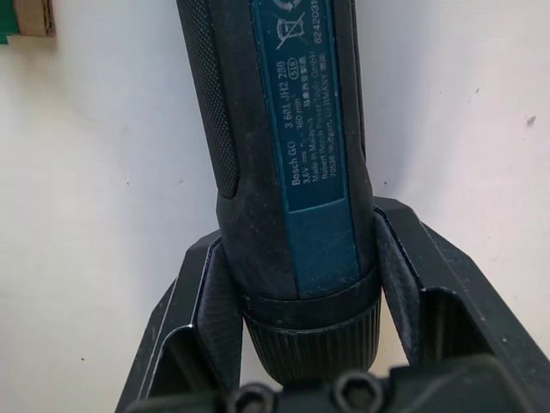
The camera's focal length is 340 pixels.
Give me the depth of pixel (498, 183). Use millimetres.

approximately 102 millimetres

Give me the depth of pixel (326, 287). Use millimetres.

approximately 74 millimetres

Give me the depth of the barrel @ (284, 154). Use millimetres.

approximately 65 millimetres

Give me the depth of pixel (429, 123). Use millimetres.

approximately 95 millimetres

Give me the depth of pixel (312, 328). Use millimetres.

approximately 77 millimetres

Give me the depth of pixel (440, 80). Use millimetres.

approximately 90 millimetres

